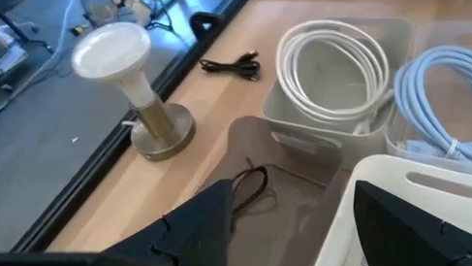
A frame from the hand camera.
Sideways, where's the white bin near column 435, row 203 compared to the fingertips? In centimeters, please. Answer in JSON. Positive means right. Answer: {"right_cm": 14.7}
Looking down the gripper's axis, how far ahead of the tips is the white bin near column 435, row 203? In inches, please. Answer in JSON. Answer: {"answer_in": 5.9}
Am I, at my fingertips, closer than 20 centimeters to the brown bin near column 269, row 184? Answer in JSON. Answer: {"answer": false}
